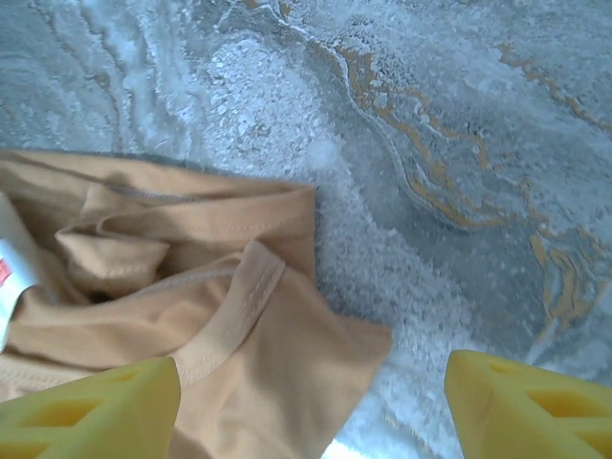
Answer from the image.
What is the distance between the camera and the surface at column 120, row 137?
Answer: 16.8 cm
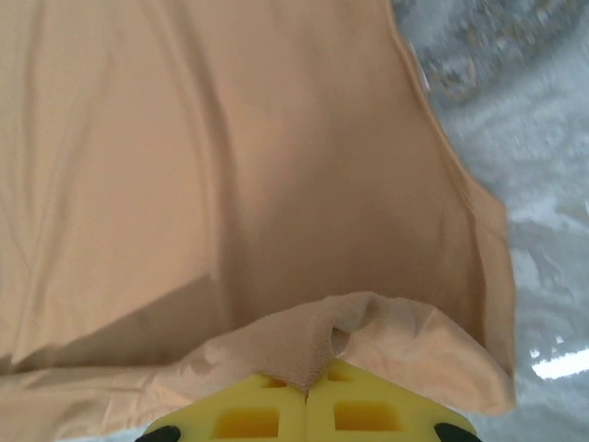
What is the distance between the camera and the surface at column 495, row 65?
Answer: 19.8 cm
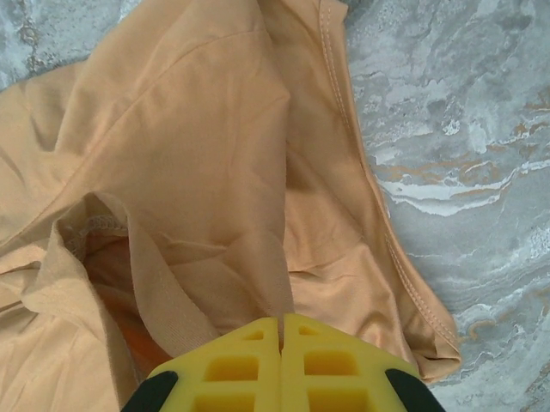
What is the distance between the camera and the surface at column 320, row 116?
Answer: 17.9 cm
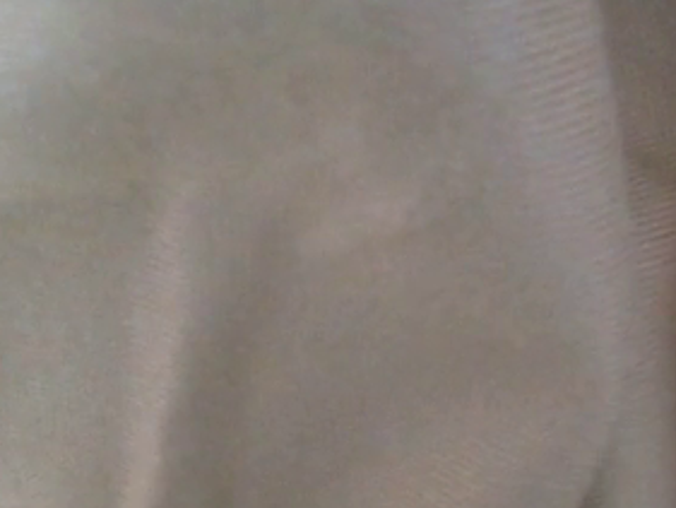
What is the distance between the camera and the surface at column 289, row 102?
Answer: 7.5 cm
